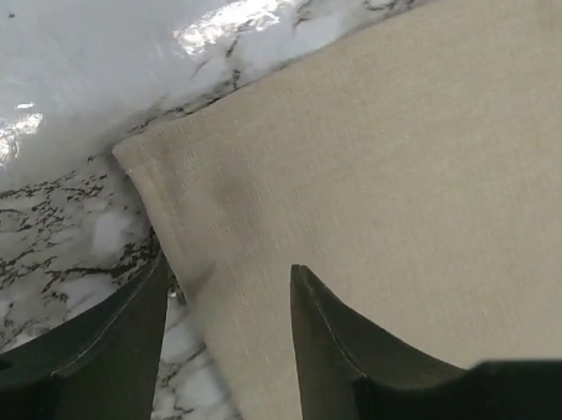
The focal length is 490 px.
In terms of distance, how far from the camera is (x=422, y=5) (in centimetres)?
19.1

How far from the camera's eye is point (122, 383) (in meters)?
0.09

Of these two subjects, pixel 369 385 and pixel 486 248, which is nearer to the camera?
pixel 369 385

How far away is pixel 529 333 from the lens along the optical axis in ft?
0.79

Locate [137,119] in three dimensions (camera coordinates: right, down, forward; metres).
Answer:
(-0.048, -0.030, 0.159)

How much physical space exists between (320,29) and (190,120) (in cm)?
5.8

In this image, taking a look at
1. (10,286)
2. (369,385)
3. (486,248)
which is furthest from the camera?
(486,248)

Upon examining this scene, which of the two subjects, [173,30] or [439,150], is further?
[439,150]

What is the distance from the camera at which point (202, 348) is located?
0.19 metres

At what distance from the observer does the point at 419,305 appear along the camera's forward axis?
21.7 cm

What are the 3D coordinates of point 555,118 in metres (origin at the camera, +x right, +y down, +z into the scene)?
(0.121, -0.041, 0.222)

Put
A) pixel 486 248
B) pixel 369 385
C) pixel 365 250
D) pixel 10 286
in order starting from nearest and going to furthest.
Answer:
pixel 369 385 → pixel 10 286 → pixel 365 250 → pixel 486 248

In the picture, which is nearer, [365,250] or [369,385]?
[369,385]

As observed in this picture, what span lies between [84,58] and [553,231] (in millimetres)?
215

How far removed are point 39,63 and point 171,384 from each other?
124 mm

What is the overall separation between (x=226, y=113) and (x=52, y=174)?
6.2cm

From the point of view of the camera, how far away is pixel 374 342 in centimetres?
8.8

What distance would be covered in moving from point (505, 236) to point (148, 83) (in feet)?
0.56

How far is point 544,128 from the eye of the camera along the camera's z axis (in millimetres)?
222

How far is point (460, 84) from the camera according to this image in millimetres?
203

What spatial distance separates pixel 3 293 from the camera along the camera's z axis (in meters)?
0.15

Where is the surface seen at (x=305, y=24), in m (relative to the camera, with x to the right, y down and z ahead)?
(0.009, -0.066, 0.175)

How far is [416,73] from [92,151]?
0.414ft
